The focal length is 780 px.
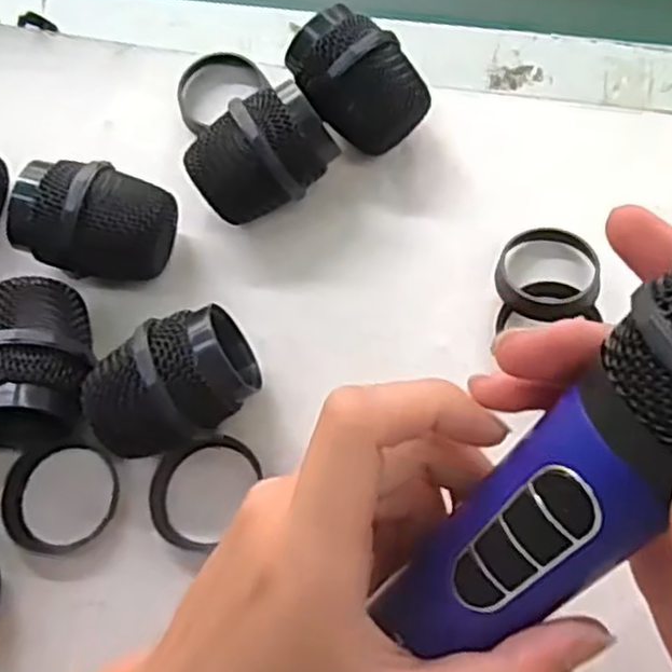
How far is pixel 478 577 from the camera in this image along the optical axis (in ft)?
0.660

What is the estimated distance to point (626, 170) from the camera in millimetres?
336

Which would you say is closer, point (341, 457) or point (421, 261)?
point (341, 457)

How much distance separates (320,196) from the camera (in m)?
0.355

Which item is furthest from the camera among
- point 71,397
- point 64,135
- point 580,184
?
point 64,135

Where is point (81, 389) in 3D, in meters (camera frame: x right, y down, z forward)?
(-0.095, 0.019, 0.304)

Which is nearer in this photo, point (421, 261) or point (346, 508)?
point (346, 508)

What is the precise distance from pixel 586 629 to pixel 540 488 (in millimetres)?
40

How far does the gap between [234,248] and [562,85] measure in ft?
0.570

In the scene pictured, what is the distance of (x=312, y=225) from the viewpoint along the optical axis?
352 millimetres

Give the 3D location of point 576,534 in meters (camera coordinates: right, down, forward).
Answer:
(0.057, 0.047, 0.183)

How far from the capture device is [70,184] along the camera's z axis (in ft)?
1.025

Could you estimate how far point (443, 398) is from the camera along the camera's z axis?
194mm

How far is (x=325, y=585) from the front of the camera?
187 millimetres

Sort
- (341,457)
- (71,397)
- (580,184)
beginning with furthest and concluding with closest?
(580,184) → (71,397) → (341,457)

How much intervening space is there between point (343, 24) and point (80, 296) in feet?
0.520

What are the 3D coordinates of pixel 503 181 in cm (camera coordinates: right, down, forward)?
(7.6, -7.0, 34.2)

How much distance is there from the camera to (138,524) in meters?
0.320

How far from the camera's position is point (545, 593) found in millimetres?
193

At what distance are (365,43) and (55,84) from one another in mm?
161

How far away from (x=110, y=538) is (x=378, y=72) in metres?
0.217

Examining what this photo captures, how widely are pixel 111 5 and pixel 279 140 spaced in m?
0.159

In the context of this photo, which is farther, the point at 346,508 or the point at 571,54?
the point at 571,54
